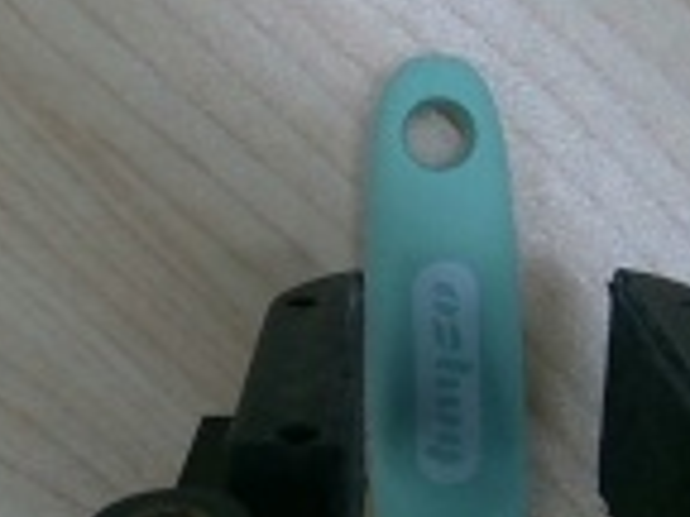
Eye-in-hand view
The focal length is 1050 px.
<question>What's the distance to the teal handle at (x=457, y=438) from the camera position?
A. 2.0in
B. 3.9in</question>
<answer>B</answer>
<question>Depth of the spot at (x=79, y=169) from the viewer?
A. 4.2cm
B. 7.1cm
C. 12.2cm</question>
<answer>C</answer>
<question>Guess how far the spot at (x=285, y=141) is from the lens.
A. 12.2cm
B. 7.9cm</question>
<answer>A</answer>
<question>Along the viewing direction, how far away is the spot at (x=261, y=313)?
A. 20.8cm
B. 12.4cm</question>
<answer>B</answer>
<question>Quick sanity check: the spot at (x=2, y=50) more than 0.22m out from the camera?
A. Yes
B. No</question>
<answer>B</answer>
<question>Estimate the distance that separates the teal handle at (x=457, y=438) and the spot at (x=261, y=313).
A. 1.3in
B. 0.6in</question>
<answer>A</answer>
